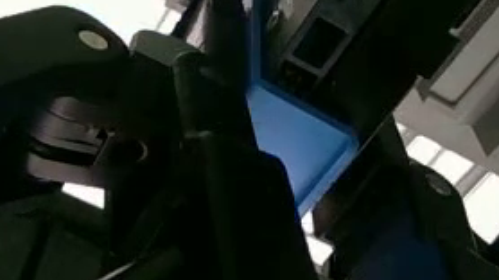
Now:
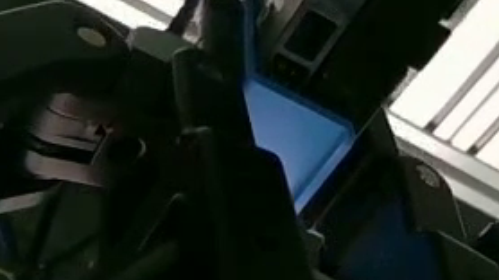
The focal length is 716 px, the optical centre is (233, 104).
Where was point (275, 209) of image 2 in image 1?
on the gripper
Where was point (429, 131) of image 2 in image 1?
out of view
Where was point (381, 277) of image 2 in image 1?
on the gripper
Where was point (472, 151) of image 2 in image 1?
out of view
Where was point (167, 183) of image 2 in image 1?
on the gripper
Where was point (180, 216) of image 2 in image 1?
on the gripper
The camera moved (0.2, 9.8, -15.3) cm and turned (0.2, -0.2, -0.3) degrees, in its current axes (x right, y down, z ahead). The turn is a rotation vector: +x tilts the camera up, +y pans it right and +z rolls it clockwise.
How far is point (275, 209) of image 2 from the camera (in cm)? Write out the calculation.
Same point in image 1: it moves with the camera, so can't triangulate
Depth ≈ 8.6 cm
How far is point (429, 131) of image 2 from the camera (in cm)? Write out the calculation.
Same point in image 1: out of view, so can't triangulate
Depth ≈ 52.6 cm
